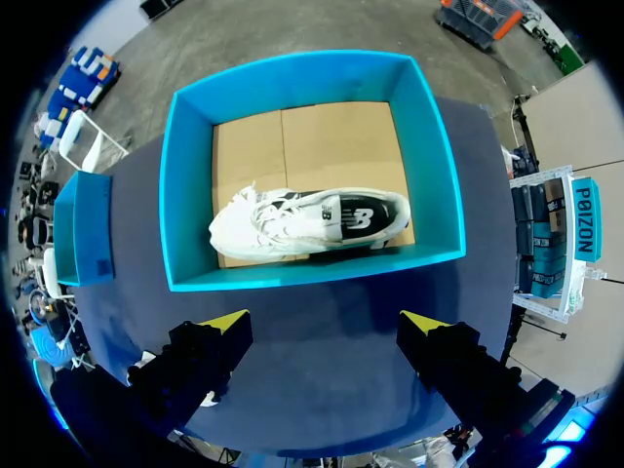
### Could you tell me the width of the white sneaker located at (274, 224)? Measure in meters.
0.072m

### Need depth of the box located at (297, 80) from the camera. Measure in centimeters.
25.2cm

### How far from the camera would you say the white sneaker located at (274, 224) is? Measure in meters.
0.251m

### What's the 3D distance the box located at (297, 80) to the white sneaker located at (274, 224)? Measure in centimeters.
23.5cm

